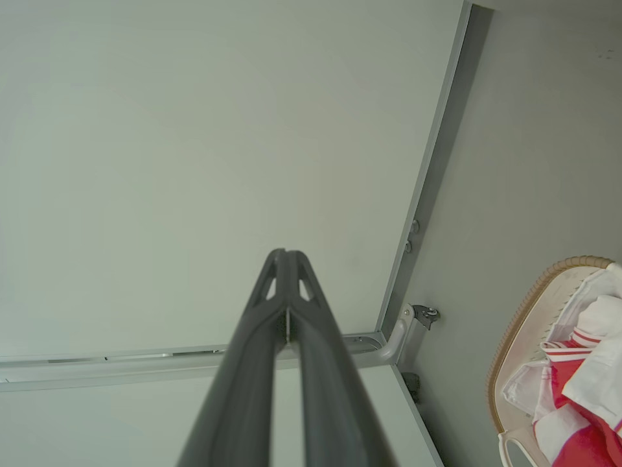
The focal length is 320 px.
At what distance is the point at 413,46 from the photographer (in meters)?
0.625

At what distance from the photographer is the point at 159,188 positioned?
0.667 metres

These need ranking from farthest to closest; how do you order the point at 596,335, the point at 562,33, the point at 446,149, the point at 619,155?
1. the point at 446,149
2. the point at 562,33
3. the point at 619,155
4. the point at 596,335

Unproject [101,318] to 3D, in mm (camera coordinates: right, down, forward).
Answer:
(-582, 238, 823)

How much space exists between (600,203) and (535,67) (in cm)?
25.3

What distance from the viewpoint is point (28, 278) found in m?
0.711

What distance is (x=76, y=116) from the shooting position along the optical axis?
561 millimetres

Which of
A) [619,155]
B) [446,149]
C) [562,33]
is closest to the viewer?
[619,155]

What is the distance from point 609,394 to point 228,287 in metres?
0.733

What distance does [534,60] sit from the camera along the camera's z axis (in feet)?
1.840

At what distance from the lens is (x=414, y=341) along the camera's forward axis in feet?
3.196

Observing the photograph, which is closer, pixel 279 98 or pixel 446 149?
pixel 279 98

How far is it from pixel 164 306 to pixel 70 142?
470 millimetres

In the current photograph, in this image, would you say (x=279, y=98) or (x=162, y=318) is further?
(x=162, y=318)

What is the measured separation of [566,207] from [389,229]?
38.1 cm

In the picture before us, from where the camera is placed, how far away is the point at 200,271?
0.804m

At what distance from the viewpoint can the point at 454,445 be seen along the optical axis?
80.5 centimetres

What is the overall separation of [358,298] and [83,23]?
903 mm

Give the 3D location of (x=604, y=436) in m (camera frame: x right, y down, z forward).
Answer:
(0.311, 0.214, 0.352)

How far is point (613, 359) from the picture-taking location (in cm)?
34.0

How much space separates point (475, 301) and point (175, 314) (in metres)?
0.754

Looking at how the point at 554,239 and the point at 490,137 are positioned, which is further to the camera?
the point at 490,137

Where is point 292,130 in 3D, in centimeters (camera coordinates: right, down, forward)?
(-3.9, -21.5, 66.6)
